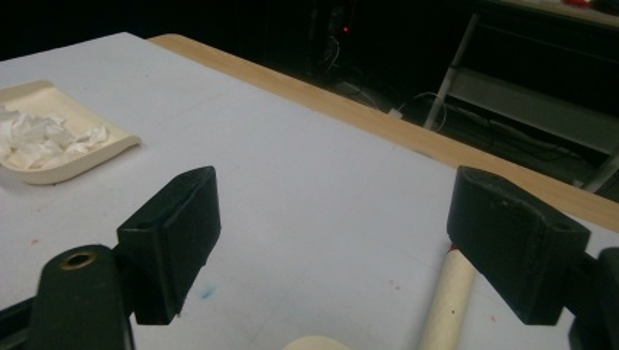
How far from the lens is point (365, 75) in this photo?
6.174 feet

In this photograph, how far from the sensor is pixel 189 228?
0.077 m

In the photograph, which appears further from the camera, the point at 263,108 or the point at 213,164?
the point at 263,108

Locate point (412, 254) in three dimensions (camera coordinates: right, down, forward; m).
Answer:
(0.087, 0.067, 0.266)

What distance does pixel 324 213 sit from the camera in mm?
290

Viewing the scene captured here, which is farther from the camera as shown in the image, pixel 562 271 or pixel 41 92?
pixel 41 92

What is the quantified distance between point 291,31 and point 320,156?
54.69 inches

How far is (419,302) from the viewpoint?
0.770 ft

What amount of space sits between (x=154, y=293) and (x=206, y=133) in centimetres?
31.7

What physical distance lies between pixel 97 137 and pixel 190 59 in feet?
0.865

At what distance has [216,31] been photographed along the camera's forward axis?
139.8 cm

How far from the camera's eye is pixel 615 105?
4.018ft

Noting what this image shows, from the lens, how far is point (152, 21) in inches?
43.76

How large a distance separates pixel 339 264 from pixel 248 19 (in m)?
1.484

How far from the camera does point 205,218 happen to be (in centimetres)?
8.7

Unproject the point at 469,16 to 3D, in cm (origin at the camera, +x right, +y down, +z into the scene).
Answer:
(68.9, -68.0, 135.3)

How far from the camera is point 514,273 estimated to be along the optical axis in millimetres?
73

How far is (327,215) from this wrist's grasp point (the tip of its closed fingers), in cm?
17.9

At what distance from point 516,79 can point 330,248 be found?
148.2cm

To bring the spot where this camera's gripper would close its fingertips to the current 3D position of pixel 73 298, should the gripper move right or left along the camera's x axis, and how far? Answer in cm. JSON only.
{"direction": "left", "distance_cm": 4.8}

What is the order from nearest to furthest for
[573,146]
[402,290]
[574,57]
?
[402,290]
[574,57]
[573,146]

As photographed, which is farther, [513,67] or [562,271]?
[513,67]

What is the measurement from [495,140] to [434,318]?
5.611ft

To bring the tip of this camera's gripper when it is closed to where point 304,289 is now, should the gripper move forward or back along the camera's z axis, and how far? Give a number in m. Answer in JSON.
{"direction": "forward", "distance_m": 0.119}

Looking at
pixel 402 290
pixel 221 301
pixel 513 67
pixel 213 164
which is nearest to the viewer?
pixel 221 301

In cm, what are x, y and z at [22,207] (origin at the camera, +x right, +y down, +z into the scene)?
(-23.3, 2.7, 25.7)

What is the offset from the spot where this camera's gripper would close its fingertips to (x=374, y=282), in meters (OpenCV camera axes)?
(0.041, 0.076, 0.130)
